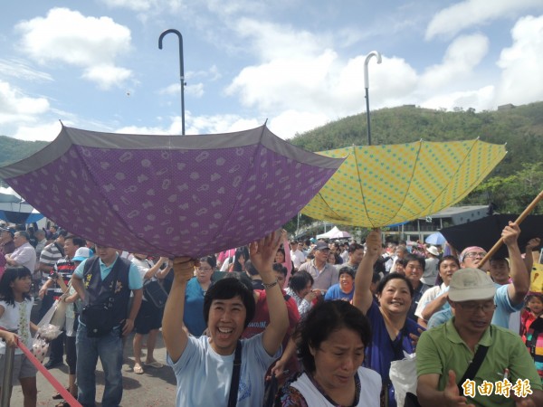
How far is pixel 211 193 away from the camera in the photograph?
5.17ft

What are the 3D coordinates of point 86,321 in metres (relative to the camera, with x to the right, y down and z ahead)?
(-1.91, 1.22, 3.97)

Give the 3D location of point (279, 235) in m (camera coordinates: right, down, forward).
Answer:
(0.05, 0.20, 2.35)

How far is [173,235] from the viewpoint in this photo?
1.72m

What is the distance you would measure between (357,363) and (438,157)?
140 centimetres

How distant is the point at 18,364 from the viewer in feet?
12.4

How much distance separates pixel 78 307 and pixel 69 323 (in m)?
0.42

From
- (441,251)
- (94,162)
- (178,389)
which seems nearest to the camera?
(94,162)

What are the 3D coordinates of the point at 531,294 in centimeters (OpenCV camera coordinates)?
(264, 92, 390)

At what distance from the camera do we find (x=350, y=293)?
460 centimetres

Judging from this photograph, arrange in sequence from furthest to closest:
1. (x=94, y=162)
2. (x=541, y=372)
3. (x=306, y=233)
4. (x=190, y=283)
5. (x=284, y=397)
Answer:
(x=306, y=233) → (x=190, y=283) → (x=541, y=372) → (x=284, y=397) → (x=94, y=162)

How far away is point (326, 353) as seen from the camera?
1.88 m

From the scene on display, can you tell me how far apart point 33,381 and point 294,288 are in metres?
2.93

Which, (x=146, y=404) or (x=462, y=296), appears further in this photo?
(x=146, y=404)

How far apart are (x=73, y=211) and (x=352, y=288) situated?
359 cm

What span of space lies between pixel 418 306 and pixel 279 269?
1625 millimetres

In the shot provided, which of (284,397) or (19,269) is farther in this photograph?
(19,269)

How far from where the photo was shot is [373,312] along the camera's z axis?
279 centimetres

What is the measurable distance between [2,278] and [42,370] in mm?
1608

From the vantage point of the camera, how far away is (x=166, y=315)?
2.06 metres

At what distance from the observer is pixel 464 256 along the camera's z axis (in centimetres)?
413

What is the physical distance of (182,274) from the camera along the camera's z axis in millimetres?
1977

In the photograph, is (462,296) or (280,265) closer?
(462,296)
